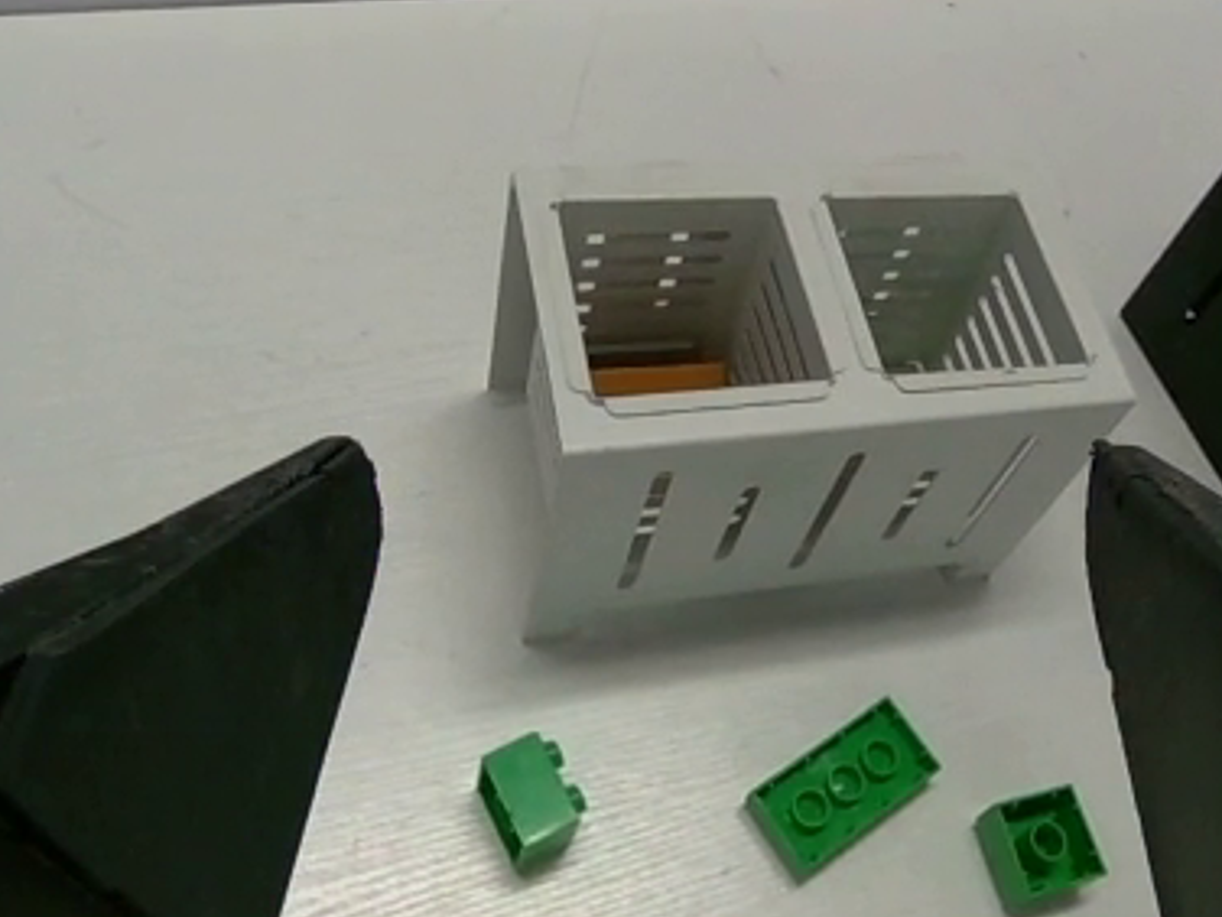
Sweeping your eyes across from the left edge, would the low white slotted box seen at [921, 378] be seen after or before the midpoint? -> After.
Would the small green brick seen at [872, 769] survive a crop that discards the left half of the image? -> Yes.
